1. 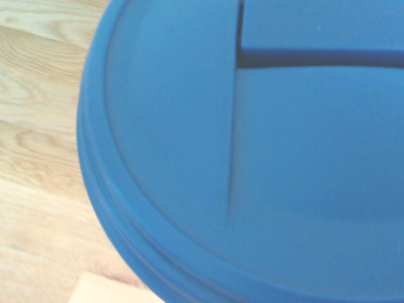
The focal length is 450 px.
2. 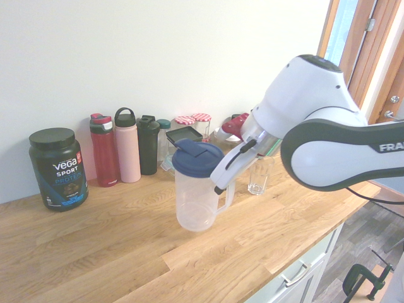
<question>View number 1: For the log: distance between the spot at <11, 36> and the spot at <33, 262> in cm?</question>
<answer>About 22.4 cm, straight-line.</answer>
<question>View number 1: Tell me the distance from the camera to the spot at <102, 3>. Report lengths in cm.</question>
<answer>45.7 cm, roughly.</answer>
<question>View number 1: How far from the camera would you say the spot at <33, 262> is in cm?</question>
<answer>33.1 cm from the camera.</answer>
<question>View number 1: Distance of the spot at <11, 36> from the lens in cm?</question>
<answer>It's about 43.2 cm away.</answer>
